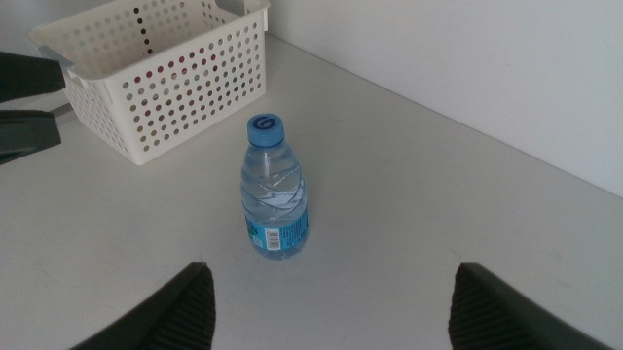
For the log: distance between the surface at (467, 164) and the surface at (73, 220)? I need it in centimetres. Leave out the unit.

49.1

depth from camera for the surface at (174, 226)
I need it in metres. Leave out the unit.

0.511

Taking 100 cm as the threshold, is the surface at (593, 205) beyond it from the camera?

No.

